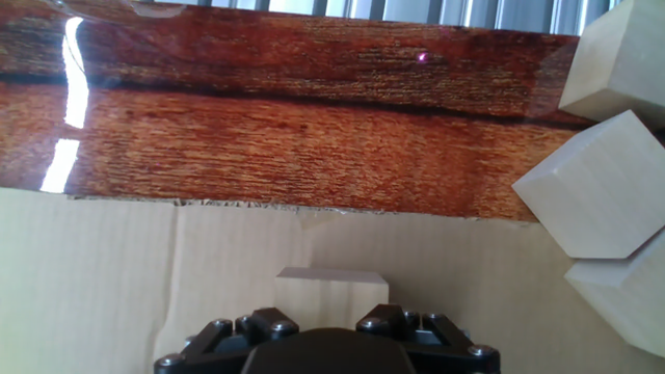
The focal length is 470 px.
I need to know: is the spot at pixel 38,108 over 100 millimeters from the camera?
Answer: Yes.
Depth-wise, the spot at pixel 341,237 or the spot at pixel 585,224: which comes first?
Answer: The spot at pixel 585,224.
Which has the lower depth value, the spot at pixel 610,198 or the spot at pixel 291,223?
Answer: The spot at pixel 610,198.
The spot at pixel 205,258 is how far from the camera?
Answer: 314 millimeters.
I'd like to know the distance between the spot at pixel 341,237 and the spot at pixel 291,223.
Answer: 35 millimeters.
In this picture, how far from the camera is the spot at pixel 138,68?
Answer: 326 millimeters.
